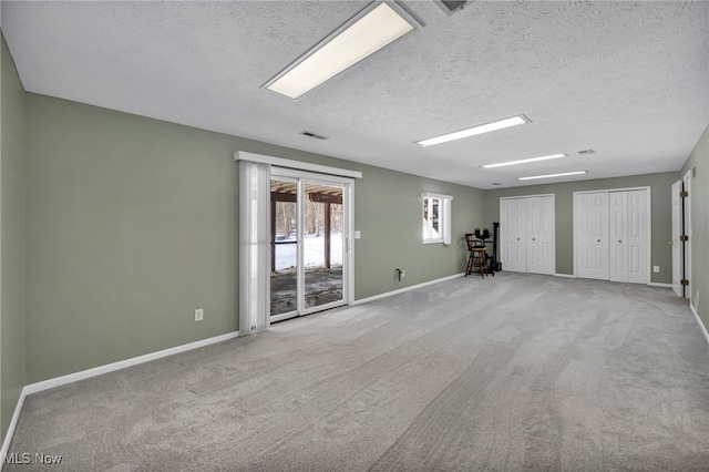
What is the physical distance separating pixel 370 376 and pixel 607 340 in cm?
273

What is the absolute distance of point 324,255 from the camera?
5723 millimetres

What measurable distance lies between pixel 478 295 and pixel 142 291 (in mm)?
5088

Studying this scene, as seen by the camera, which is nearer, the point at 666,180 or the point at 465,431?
the point at 465,431

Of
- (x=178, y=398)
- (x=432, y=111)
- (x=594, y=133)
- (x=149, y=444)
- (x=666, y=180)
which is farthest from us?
(x=666, y=180)

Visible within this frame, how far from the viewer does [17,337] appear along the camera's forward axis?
2.18 metres

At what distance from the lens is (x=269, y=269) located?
3844 mm

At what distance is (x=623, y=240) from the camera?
6.77 m

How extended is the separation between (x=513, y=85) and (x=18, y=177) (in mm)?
3679

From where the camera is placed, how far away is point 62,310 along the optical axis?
259 cm

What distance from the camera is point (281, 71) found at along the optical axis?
7.07 ft

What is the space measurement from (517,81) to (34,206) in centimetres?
384

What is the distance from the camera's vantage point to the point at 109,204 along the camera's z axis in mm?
2809

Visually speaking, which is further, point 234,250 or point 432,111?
point 234,250

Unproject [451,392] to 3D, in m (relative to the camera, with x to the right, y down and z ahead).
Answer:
(0.74, 1.20, 2.38)

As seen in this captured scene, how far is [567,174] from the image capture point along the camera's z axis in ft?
20.9

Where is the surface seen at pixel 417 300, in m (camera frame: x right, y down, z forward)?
(1.07, 1.10, 5.30)

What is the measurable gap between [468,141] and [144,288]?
3.95 metres

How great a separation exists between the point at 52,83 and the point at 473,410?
389cm

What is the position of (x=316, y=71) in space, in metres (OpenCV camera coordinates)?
(-0.27, -1.16, 2.20)

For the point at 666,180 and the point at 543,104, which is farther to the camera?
the point at 666,180

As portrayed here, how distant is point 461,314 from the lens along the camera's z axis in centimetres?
448

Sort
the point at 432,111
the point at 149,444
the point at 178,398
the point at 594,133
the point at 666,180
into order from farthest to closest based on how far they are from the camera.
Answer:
the point at 666,180, the point at 594,133, the point at 432,111, the point at 178,398, the point at 149,444
